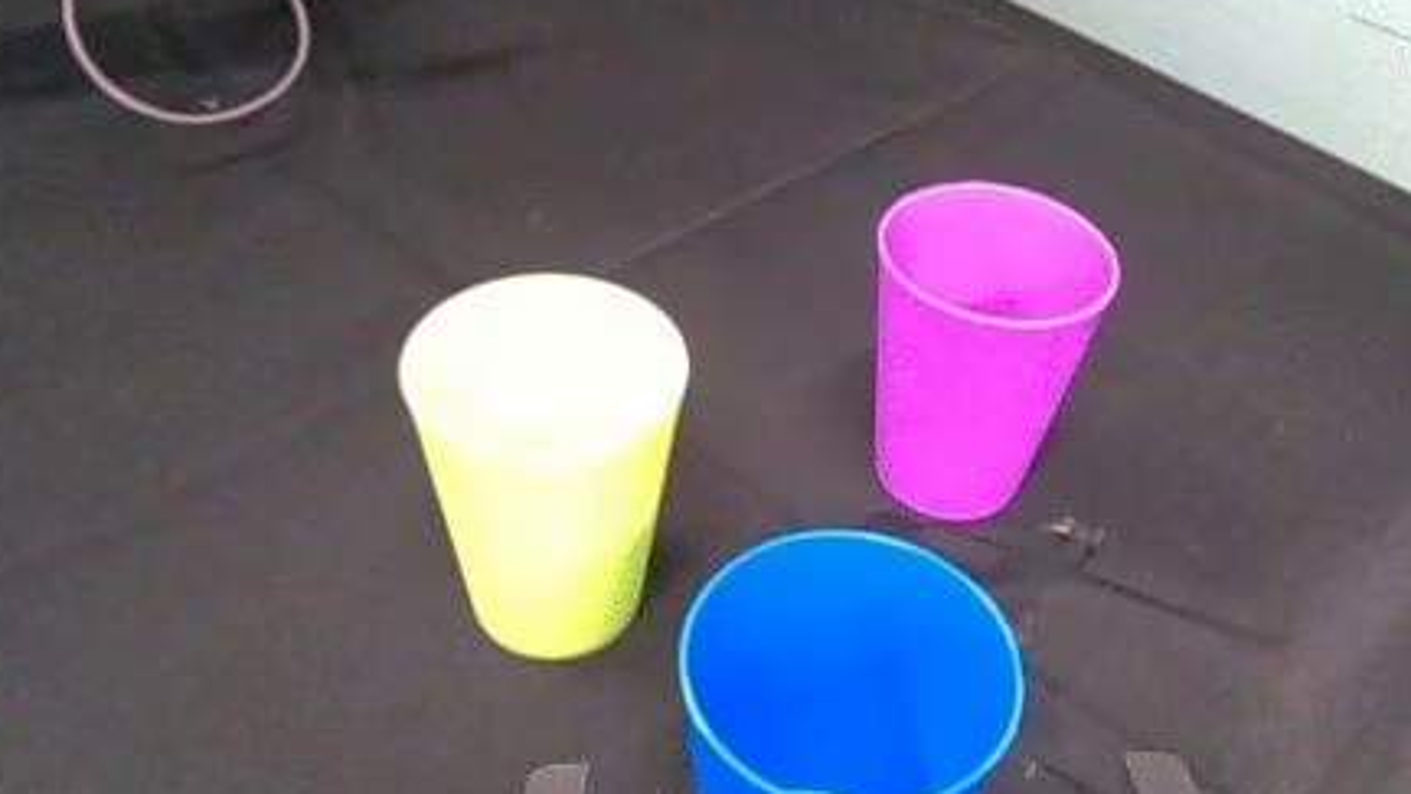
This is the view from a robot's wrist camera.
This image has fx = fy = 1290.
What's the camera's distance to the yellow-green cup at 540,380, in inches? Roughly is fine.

13 in

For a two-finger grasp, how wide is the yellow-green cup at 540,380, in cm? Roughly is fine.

6 cm

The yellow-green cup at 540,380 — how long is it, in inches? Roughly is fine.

4 in

